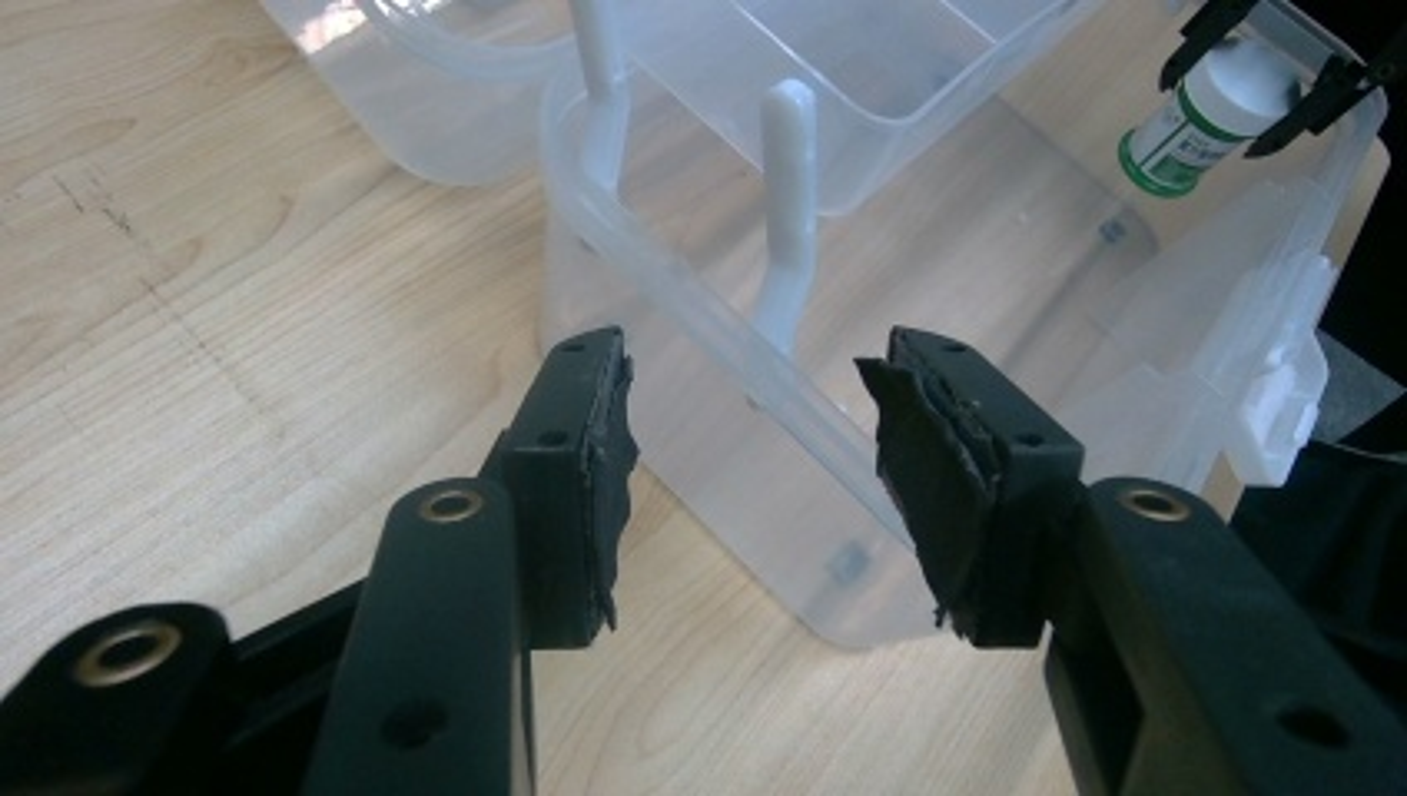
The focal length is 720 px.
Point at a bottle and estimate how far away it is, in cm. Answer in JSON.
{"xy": [1239, 91], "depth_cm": 28.4}
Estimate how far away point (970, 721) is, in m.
0.244
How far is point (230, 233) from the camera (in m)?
0.250
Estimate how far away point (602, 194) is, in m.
0.173
